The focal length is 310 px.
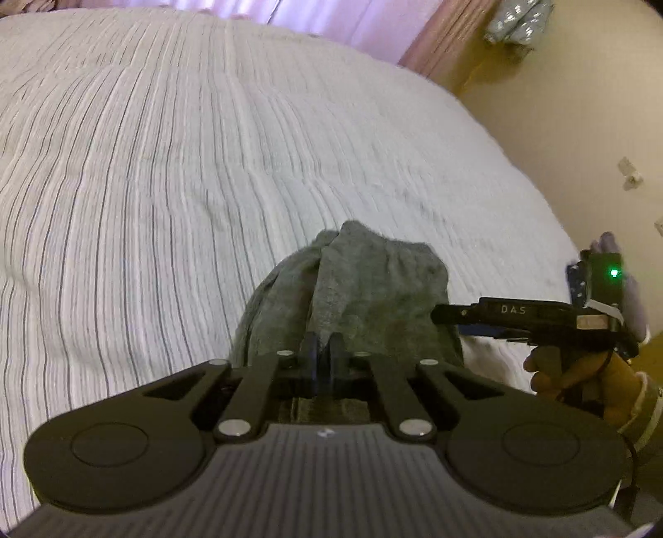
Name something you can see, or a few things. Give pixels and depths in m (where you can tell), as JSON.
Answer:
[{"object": "bed", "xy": [206, 165], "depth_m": 0.278}, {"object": "grey shorts", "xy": [365, 289]}]

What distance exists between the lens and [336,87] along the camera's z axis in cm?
55.6

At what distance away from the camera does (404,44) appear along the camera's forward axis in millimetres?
1218

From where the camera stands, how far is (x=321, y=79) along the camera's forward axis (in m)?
0.550

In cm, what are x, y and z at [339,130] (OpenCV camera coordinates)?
(1.6, -22.5, 44.3)

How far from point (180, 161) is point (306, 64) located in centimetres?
48.3

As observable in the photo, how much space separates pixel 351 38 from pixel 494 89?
1020 mm

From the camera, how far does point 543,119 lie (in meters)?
1.323

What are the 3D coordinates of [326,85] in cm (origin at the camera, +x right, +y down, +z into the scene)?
(-0.7, -38.4, 53.9)

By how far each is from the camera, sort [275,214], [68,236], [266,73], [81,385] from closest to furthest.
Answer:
[81,385]
[68,236]
[275,214]
[266,73]

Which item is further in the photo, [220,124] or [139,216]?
[220,124]

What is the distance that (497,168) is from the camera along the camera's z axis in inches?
30.16

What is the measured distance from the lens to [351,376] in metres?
0.100

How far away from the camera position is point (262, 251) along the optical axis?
0.253 meters

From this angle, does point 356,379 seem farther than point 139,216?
No

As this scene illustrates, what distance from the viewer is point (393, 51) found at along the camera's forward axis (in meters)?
1.247

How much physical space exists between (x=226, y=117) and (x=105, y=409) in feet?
1.227

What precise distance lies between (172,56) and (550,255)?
0.903 metres
